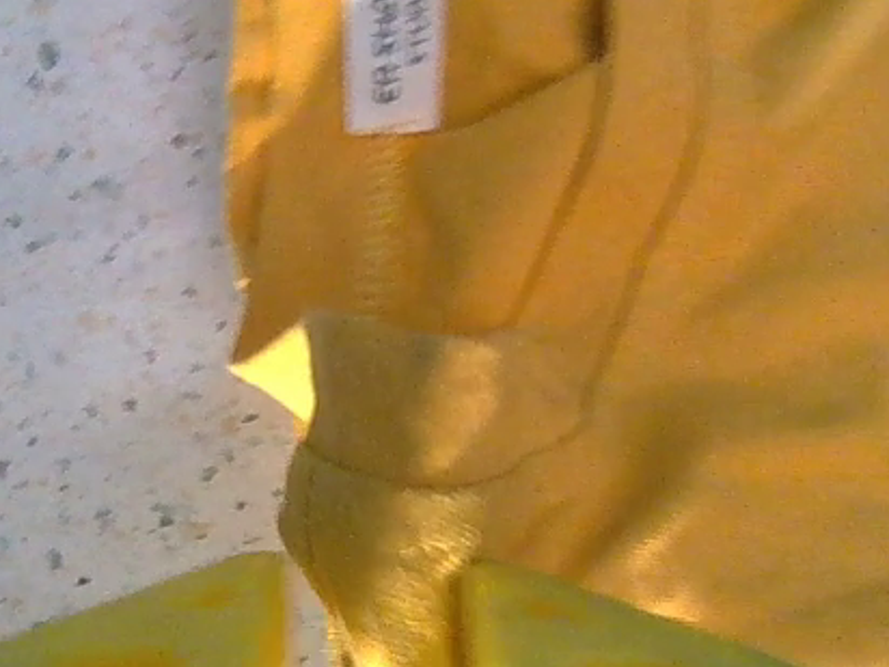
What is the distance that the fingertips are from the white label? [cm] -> 9.5 cm
